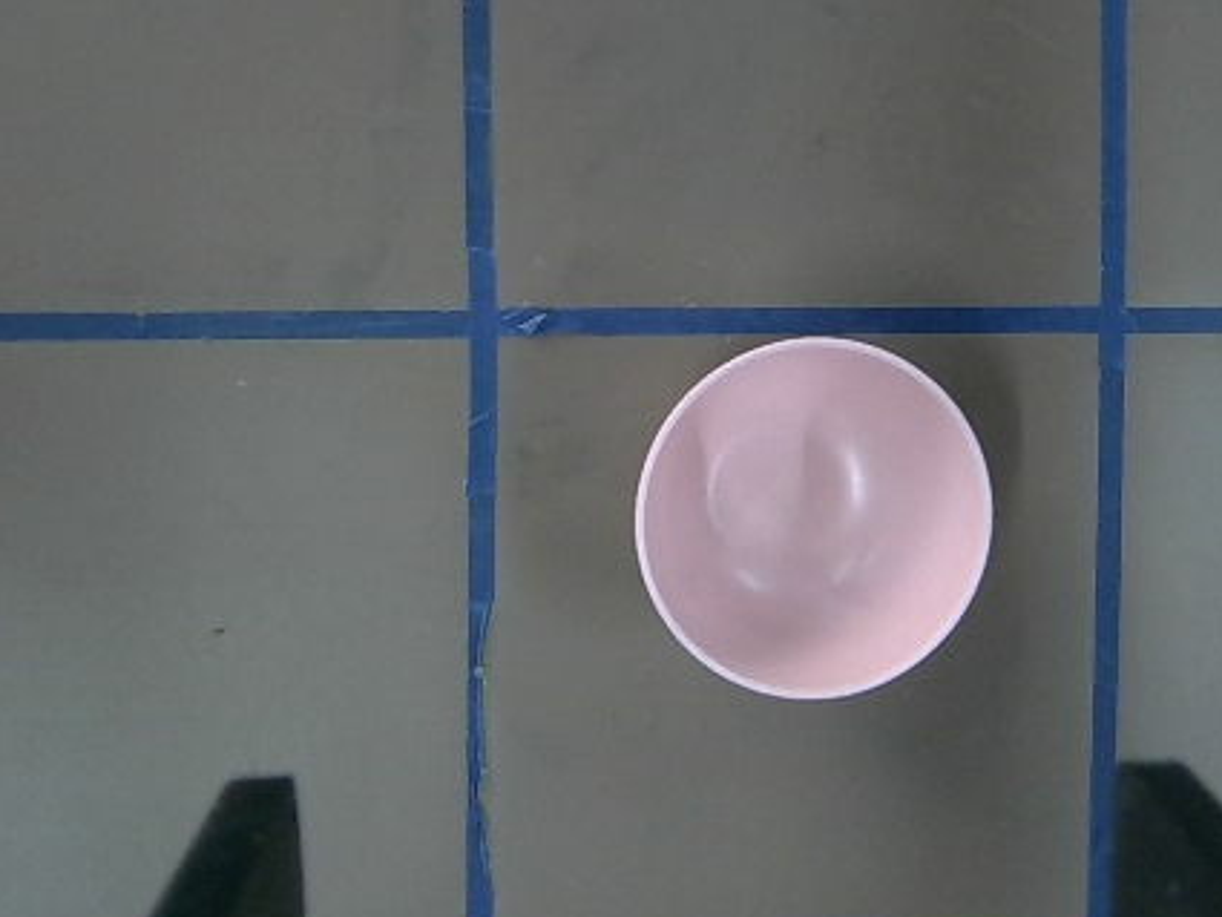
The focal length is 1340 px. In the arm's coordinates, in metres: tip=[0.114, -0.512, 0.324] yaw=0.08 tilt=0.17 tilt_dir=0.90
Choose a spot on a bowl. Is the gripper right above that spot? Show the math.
Bowl: at (812, 490)
Where the gripper would land: (539, 501)
Offset right in the picture ≈ 0.099 m
Offset up in the picture ≈ 0.000 m
Picture right, in the arm's axes = (cos(yaw), sin(yaw)) = (cos(0.08), sin(0.08)) = (0.997, 0.080)
Picture up, in the arm's axes = (-sin(yaw), cos(yaw)) = (-0.080, 0.997)
Move = offset right × picture right + offset up × picture up = 0.099 × (0.997, 0.080) + 0.000 × (-0.080, 0.997) = (0.099, 0.008) m
Goal = tip + move = (0.114, -0.512) + (0.099, 0.008) = (0.213, -0.504) m
Distance to move = √(0.099² + 0.008²) = 0.099 m
Lined up (within 0.02 m)? 0.099 ≥ 0.02, so no
